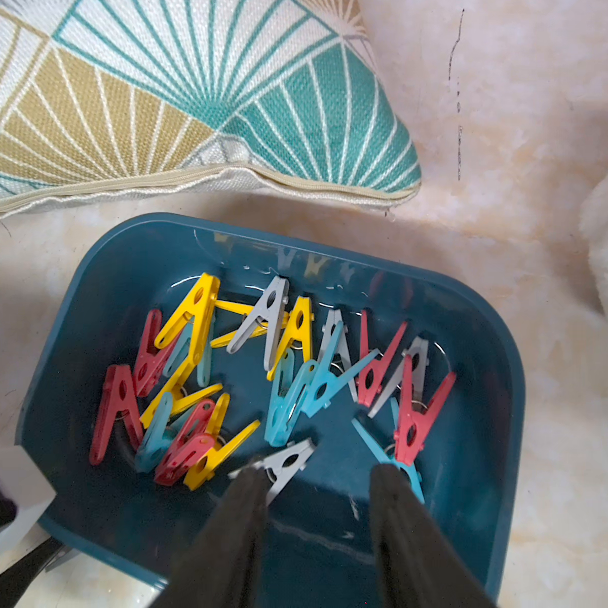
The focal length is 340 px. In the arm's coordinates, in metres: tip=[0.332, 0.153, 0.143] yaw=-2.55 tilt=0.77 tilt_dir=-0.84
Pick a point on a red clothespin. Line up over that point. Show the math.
Red clothespin: at (119, 402)
Where the gripper would land: (341, 447)
Gap right in the picture ~ -0.143 m
Gap up in the picture ~ 0.024 m
Picture right, in the arm's axes = (cos(yaw), sin(yaw)) = (cos(-2.55), sin(-2.55)) = (-0.830, -0.558)
Picture up, in the arm's axes = (-sin(yaw), cos(yaw)) = (0.558, -0.830)
Move = gap right * picture right + gap up * picture up = -0.143 * (-0.830, -0.558) + 0.024 * (0.558, -0.830) = (0.132, 0.060) m
Target = tip + move = (0.332, 0.153) + (0.132, 0.060) = (0.464, 0.213) m
Length of the move = sqrt(0.132**2 + 0.060**2) = 0.145 m
Lined up before moving (within 0.02 m)? 0.145 >= 0.02, so no
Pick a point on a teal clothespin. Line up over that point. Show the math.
Teal clothespin: at (372, 444)
Where the gripper would land: (341, 447)
Gap right in the picture ~ 0.020 m
Gap up in the picture ~ 0.002 m
Picture right, in the arm's axes = (cos(yaw), sin(yaw)) = (cos(-2.55), sin(-2.55)) = (-0.830, -0.558)
Picture up, in the arm's axes = (-sin(yaw), cos(yaw)) = (0.558, -0.830)
Move = gap right * picture right + gap up * picture up = 0.020 * (-0.830, -0.558) + 0.002 * (0.558, -0.830) = (-0.015, -0.013) m
Target = tip + move = (0.332, 0.153) + (-0.015, -0.013) = (0.317, 0.140) m
Length of the move = sqrt((-0.015)**2 + (-0.013)**2) = 0.01985 m
Lined up before moving (within 0.02 m)? 0.01985 < 0.02, so yes
